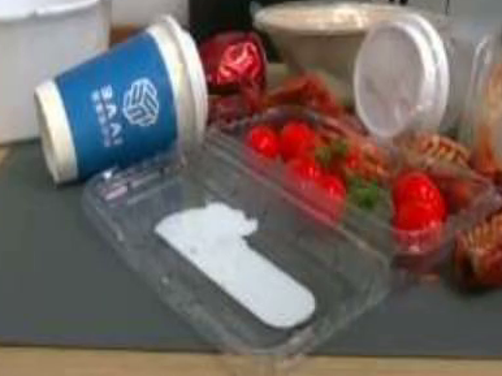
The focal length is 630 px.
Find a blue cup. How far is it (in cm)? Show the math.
Location: (126, 107)
Edges: (39, 124), (203, 72)
Apparent span = √((203 − 39)² + (124 − 72)²) = 172 px
Actual span ≈ 12.1 cm
Distance = focal length × actual span / apparent span = 630 × 12.1 / 172 = 44.3 cm
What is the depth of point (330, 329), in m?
0.296
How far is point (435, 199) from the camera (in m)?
0.387
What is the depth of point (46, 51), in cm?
50.4
